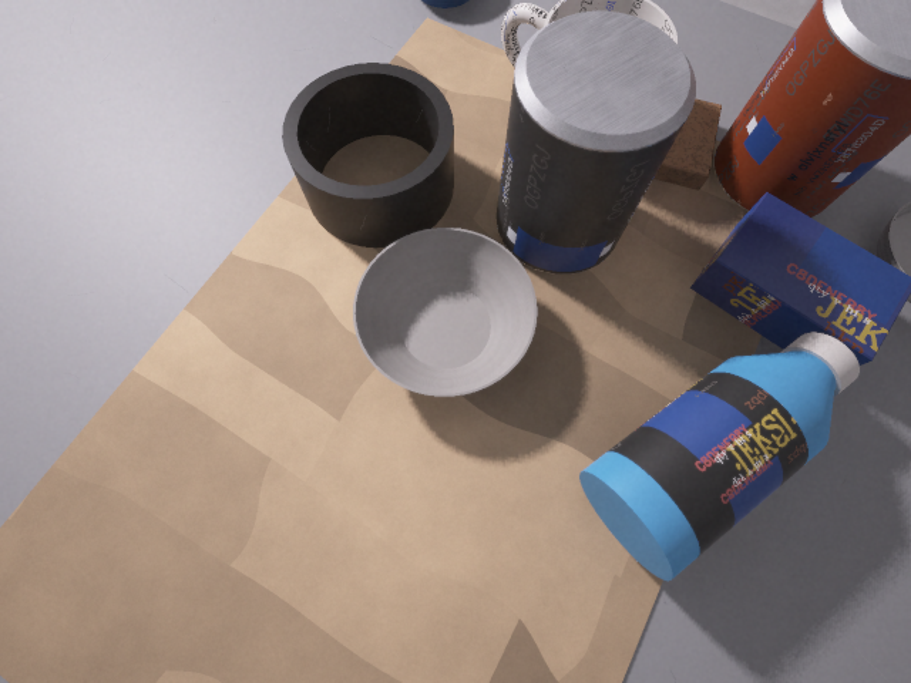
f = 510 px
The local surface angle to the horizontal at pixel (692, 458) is 14°.
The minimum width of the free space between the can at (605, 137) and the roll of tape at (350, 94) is 2.9 centimetres.
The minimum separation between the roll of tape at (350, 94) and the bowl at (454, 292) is 1.3 centimetres.
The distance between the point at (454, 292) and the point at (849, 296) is 20.0 centimetres.
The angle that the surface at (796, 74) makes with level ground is 90°.
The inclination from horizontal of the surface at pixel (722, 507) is 32°.
